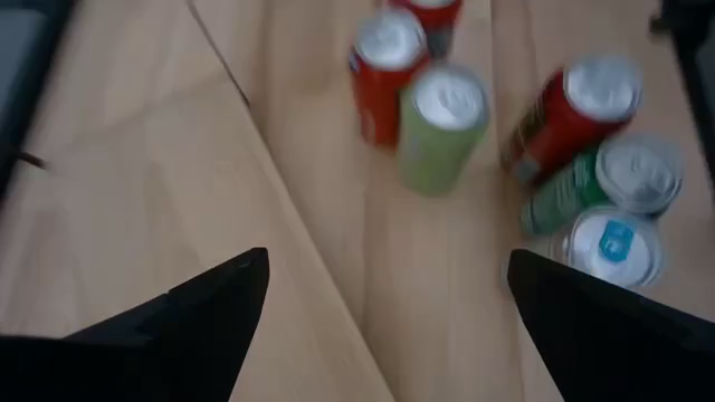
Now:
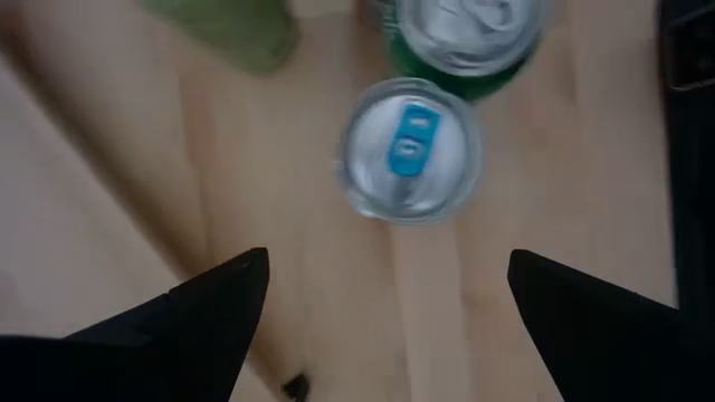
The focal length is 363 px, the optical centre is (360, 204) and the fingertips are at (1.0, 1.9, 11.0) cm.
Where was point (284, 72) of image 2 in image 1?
[444, 199]
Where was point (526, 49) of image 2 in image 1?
[668, 202]
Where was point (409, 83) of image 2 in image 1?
[608, 209]
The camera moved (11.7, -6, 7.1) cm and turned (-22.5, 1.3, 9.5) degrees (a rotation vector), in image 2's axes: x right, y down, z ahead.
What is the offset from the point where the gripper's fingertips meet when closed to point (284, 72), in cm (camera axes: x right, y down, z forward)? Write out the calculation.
Same point in image 1: (444, 199)
Lens distortion: small
Corrected for the turn = (444, 199) rotated by (22.5, -1.3, -9.5) degrees = (428, 34)
Shift in x = 428 - 284 = 144 px
Pixels from centre = 428 - 360 = 68 px
Depth = (focal length × move right - pixels from centre × move ahead) / shift = (363 × 11.7 - 68 × 7.1) / 144 = (4247.1 - 482.8) / 144 = 3764.3 / 144 = 26.1 cm
Right of the camera = (x - centre x) × depth / focal length = (284 - 360) × 26.1 / 363 = -5.5 cm
Down from the camera = (y - centre y) × depth / focal length = (72 - 204) × 26.1 / 363 = -9.5 cm
Offset = (right, down, depth) - fingertips = (-5.5, -9.5, 26.1) - (1.0, 1.9, 11.0) = (-6.5, -11.4, 15.1) cm
Between the fingers? no
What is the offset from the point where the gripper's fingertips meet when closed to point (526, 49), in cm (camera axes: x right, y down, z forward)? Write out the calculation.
Same point in image 1: (668, 202)
Lens distortion: small
Corrected for the turn = (668, 202) rotated by (22.5, -1.3, -9.5) degrees = (671, -4)
Shift in x = 671 - 526 = 145 px
Pixels from centre = 671 - 360 = 311 px
Depth = (focal length × move right - pixels from centre × move ahead) / shift = (363 × 11.7 - 311 × 7.1) / 145 = (4247.1 - 2208.1) / 145 = 2039 / 145 = 14.1 cm
Right of the camera = (x - centre x) × depth / focal length = (526 - 360) × 14.1 / 363 = 6.4 cm
Down from the camera = (y - centre y) × depth / focal length = (49 - 204) × 14.1 / 363 = -6.0 cm
Offset = (right, down, depth) - fingertips = (6.4, -6.0, 14.1) - (1.0, 1.9, 11.0) = (5.4, -7.9, 3.1) cm
Between the fingers? no
